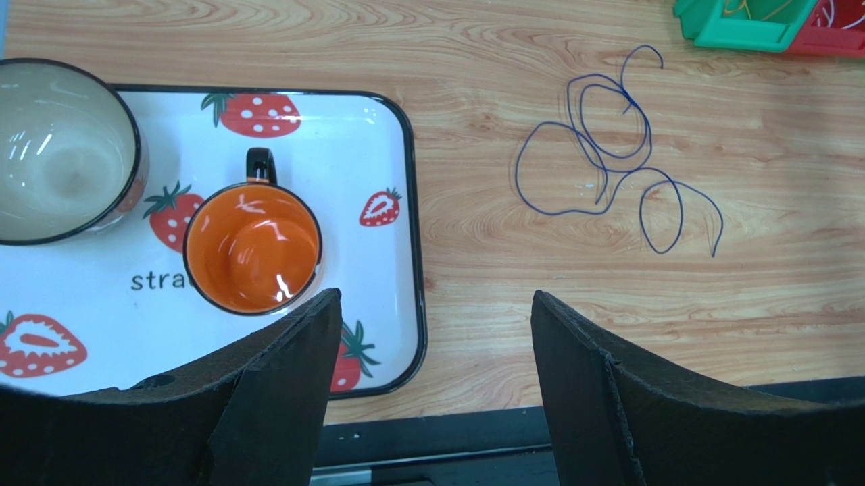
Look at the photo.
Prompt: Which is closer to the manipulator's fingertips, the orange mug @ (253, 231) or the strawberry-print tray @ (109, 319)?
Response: orange mug

